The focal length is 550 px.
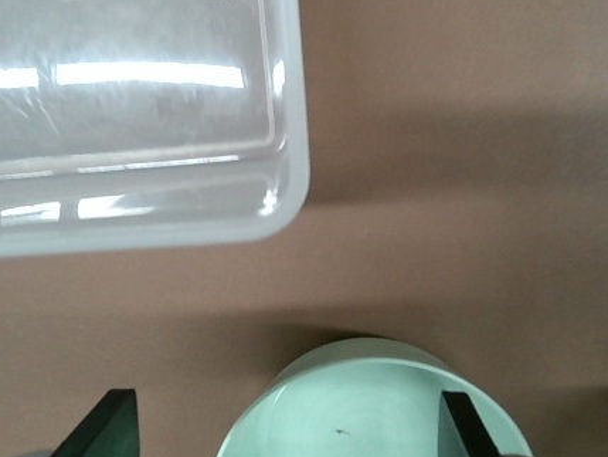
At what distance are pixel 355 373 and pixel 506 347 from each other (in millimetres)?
65

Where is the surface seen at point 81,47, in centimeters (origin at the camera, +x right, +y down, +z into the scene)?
(-8.5, -6.9, 21.0)

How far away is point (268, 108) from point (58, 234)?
97 mm

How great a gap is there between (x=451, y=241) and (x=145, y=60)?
13.9cm

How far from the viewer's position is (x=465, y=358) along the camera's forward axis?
0.756 feet

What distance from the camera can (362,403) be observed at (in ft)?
0.76

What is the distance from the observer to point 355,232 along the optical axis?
22.1 centimetres

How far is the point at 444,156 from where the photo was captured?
0.21 meters

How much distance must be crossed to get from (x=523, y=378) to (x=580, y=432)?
37 mm

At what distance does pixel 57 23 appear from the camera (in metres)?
0.21

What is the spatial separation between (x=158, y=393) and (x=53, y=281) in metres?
0.06

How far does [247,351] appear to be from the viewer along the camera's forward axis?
0.766ft

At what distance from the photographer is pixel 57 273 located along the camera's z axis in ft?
0.75

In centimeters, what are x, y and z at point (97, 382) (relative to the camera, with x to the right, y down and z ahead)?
(-8.8, 6.6, 23.8)

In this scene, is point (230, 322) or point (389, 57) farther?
point (230, 322)

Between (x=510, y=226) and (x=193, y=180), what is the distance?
128 mm

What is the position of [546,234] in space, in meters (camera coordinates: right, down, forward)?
(0.098, 0.003, 0.219)

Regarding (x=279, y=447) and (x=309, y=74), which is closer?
(x=309, y=74)

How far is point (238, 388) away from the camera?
0.778 feet

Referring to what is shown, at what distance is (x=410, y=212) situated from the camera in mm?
219

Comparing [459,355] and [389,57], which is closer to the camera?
[389,57]
